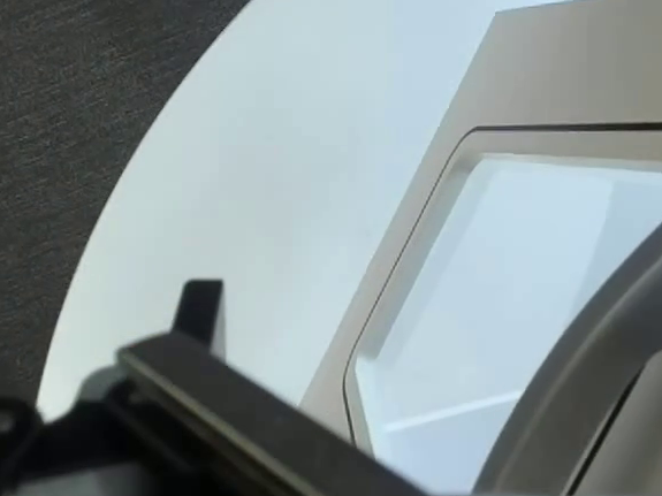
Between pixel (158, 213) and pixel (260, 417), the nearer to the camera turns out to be pixel (260, 417).
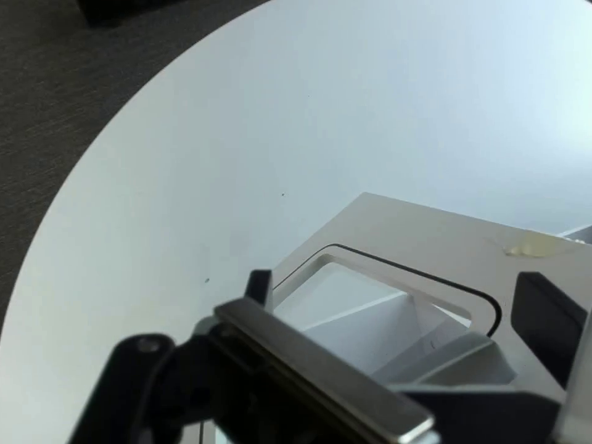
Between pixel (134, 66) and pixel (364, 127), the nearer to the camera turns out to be pixel (364, 127).
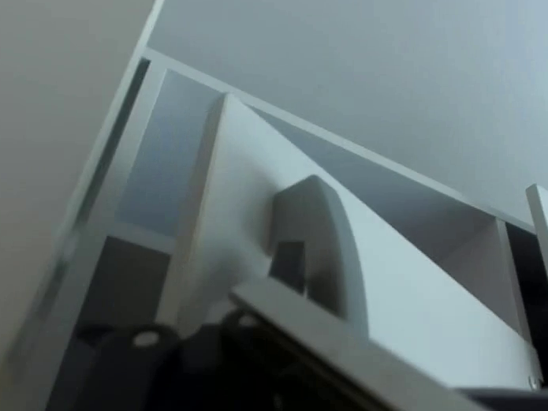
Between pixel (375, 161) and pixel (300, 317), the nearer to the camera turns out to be pixel (300, 317).
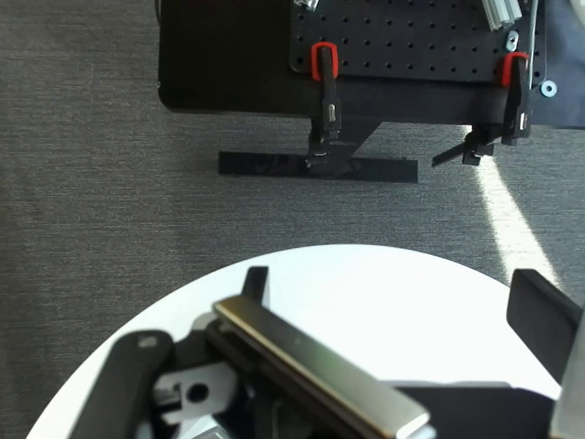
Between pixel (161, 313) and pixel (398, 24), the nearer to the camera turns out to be pixel (398, 24).
